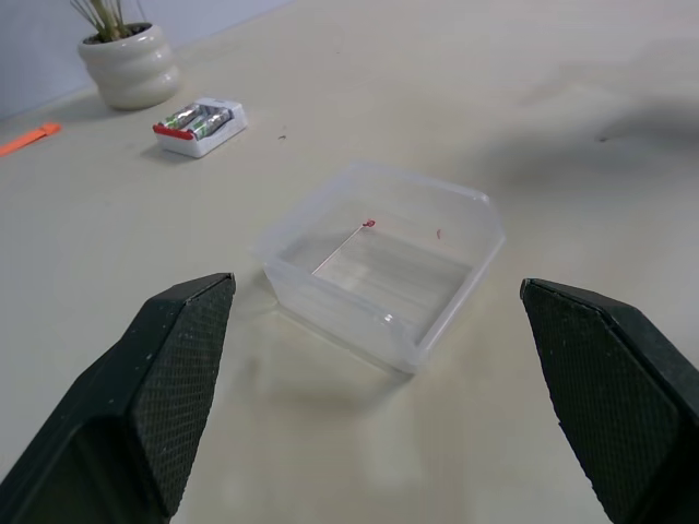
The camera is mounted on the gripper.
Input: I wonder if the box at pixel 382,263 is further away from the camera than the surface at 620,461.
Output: yes
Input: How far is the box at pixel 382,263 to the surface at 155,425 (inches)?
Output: 8 inches
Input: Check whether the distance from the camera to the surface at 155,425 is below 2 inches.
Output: no
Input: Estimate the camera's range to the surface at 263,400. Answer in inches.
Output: 8 inches
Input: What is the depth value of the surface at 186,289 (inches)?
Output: 3 inches
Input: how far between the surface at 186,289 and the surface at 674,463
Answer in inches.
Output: 3 inches
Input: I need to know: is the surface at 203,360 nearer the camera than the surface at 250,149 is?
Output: yes
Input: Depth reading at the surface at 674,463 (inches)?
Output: 2 inches
